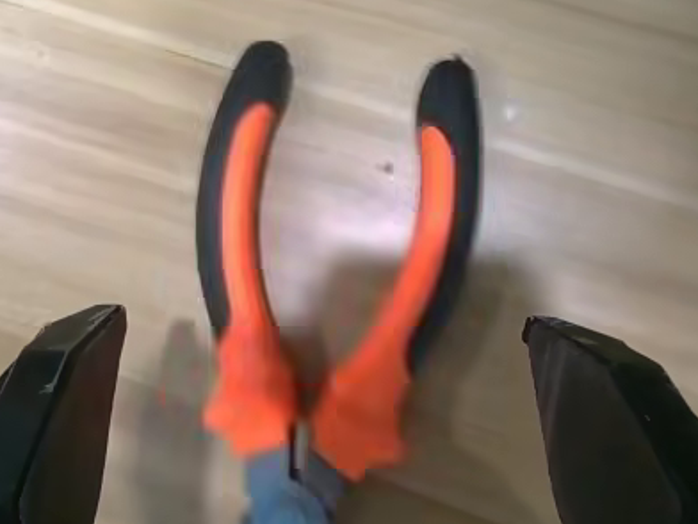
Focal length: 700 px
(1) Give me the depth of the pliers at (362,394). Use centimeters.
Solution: 15.5
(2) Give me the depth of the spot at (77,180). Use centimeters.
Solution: 17.1
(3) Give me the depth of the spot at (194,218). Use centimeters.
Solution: 16.7
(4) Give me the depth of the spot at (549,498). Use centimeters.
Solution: 15.6
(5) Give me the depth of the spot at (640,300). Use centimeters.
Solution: 15.8
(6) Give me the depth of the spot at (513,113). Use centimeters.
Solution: 16.4
